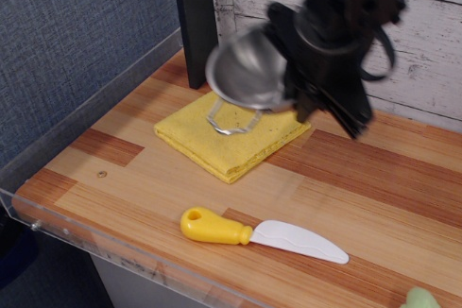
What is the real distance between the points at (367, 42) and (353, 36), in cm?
5.4
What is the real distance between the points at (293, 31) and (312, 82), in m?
0.036
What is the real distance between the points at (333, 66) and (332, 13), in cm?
6.1
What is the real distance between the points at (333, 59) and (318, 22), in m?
0.031
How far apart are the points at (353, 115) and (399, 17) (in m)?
0.070
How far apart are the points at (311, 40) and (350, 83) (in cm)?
5.5
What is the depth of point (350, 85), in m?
0.370
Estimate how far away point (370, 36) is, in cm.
35.9
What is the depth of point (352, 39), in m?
0.329
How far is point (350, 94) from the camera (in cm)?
36.9
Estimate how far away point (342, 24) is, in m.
0.311
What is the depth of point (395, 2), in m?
0.300
